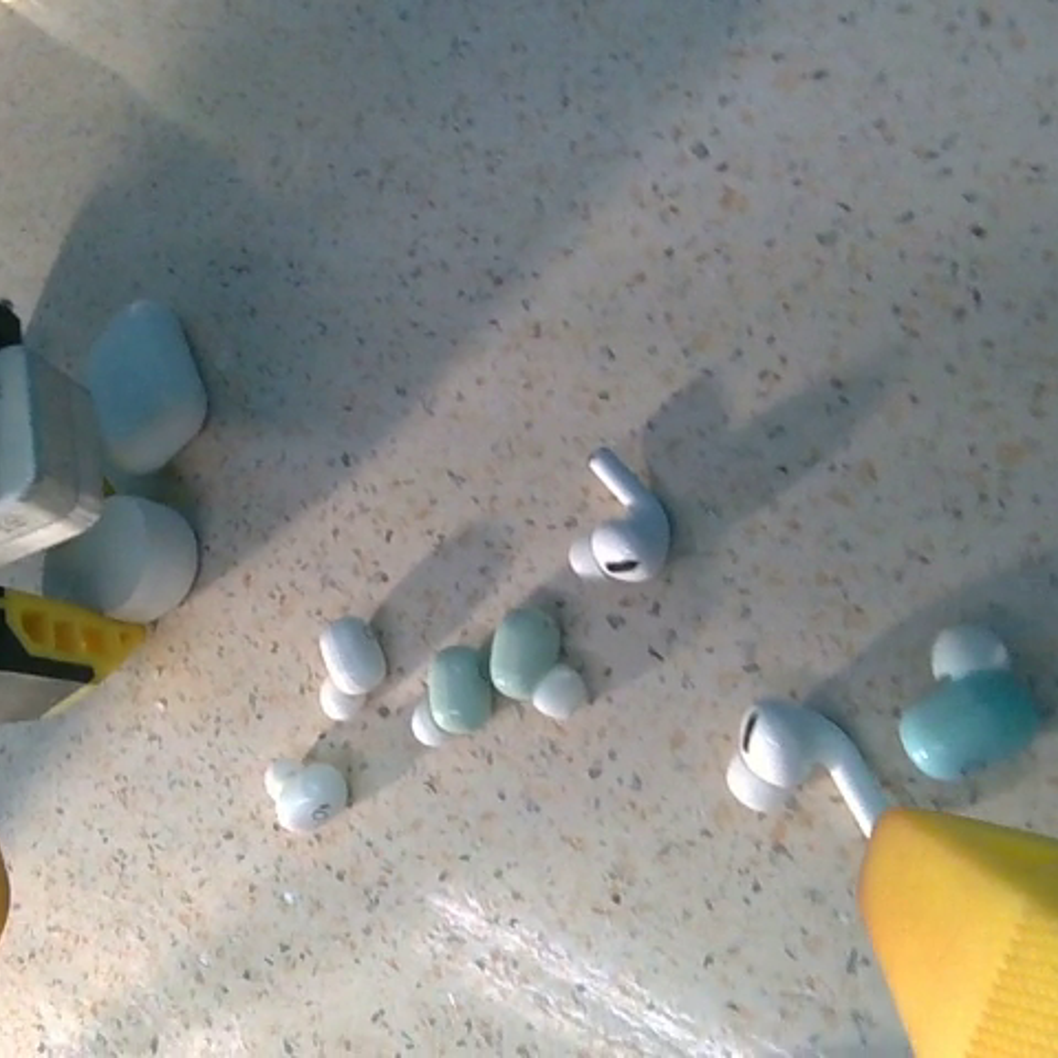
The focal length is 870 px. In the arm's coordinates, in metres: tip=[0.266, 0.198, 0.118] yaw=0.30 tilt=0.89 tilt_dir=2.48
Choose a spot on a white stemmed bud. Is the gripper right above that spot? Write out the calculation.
White stemmed bud: pixel (624, 530)
Where the gripper would land: (731, 797)
Error right in the picture ≈ -0.014 m
Error up in the picture ≈ 0.057 m
Picture right, in the arm's axes = (cos(yaw), sin(yaw)) = (cos(0.30), sin(0.30)) = (0.955, 0.296)
Picture up, in the arm's axes = (-sin(yaw), cos(yaw)) = (-0.296, 0.955)
Move = error right × picture right + error up × picture up = -0.014 × (0.955, 0.296) + 0.057 × (-0.296, 0.955) = (-0.030, 0.050) m
New position = tip + move = (0.266, 0.198) + (-0.030, 0.050) = (0.236, 0.248) m
Distance to move = √((-0.030)² + 0.050²) = 0.058 m
Lined up (within 0.02 m)? 0.058 ≥ 0.02, so no
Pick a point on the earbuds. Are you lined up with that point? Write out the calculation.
Earbuds: pixel (470, 684)
Where the gripper would land: (731, 797)
Error right in the picture ≈ -0.056 m
Error up in the picture ≈ 0.026 m
Picture right, in the arm's axes = (cos(yaw), sin(yaw)) = (cos(0.30), sin(0.30)) = (0.955, 0.296)
Picture up, in the arm's axes = (-sin(yaw), cos(yaw)) = (-0.296, 0.955)
Move = error right × picture right + error up × picture up = -0.056 × (0.955, 0.296) + 0.026 × (-0.296, 0.955) = (-0.061, 0.008) m
New position = tip + move = (0.266, 0.198) + (-0.061, 0.008) = (0.205, 0.206) m
Distance to move = √((-0.061)² + 0.008²) = 0.062 m
Lined up (within 0.02 m)? 0.062 ≥ 0.02, so no
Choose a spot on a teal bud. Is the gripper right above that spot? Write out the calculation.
Teal bud: pixel (970, 724)
Where the gripper would land: (731, 797)
Error right in the picture ≈ 0.046 m
Error up in the picture ≈ 0.014 m
Picture right, in the arm's axes = (cos(yaw), sin(yaw)) = (cos(0.30), sin(0.30)) = (0.955, 0.296)
Picture up, in the arm's axes = (-sin(yaw), cos(yaw)) = (-0.296, 0.955)
Move = error right × picture right + error up × picture up = 0.046 × (0.955, 0.296) + 0.014 × (-0.296, 0.955) = (0.040, 0.027) m
New position = tip + move = (0.266, 0.198) + (0.040, 0.027) = (0.306, 0.225) m
Distance to move = √(0.040² + 0.027²) = 0.048 m
Lined up (within 0.02 m)? 0.048 ≥ 0.02, so no
